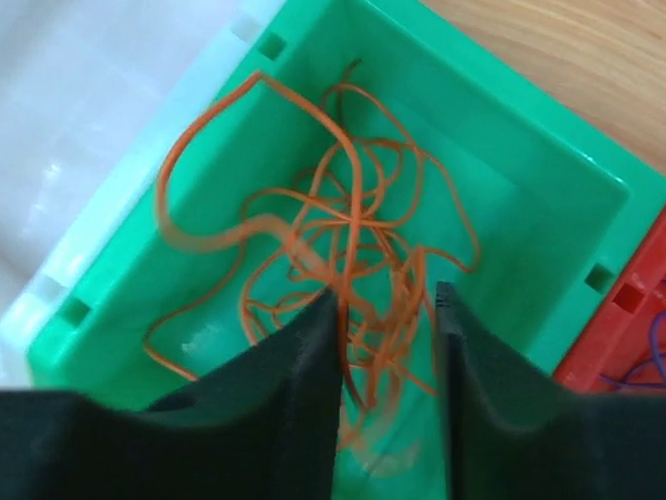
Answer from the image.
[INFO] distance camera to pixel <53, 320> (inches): 7
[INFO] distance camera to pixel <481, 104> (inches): 7
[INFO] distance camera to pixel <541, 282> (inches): 7
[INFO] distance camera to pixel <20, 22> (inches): 10
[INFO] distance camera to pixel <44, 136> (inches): 10
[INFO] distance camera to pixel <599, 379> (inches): 9
